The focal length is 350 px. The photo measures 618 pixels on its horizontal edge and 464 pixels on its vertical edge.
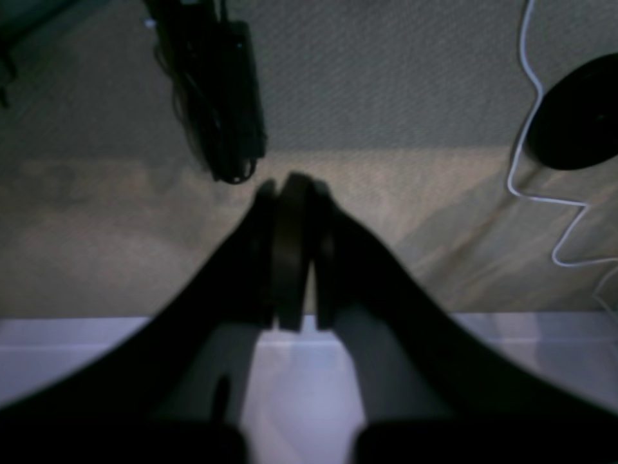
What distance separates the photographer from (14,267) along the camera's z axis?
80.0cm

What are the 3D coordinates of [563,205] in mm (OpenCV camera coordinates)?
(514, -53, 716)

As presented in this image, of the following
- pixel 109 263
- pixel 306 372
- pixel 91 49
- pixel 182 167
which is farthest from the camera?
pixel 306 372

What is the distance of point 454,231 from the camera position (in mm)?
752

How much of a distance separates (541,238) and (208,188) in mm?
718

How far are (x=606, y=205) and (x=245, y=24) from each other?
770 millimetres

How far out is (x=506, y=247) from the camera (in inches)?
31.35

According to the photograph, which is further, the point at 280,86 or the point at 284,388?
the point at 284,388

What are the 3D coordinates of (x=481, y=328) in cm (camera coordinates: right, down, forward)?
(48.8, 27.4, 100.0)

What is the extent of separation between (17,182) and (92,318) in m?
0.480

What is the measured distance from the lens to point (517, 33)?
1.562ft

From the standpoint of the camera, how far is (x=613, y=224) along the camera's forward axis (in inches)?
30.03

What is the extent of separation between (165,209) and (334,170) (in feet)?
1.112

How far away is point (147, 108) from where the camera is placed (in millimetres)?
542

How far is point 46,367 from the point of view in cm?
93.8

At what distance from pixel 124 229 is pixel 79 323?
0.473 meters

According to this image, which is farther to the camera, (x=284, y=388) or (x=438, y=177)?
(x=284, y=388)

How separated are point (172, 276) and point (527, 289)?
0.900 metres

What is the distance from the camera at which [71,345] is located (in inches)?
38.20

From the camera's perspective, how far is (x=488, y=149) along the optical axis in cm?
60.8

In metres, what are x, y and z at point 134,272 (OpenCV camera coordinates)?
(-0.413, 0.097, 0.828)

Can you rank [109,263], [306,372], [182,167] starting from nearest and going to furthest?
[182,167] < [109,263] < [306,372]

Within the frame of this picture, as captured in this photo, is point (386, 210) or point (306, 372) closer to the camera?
point (386, 210)
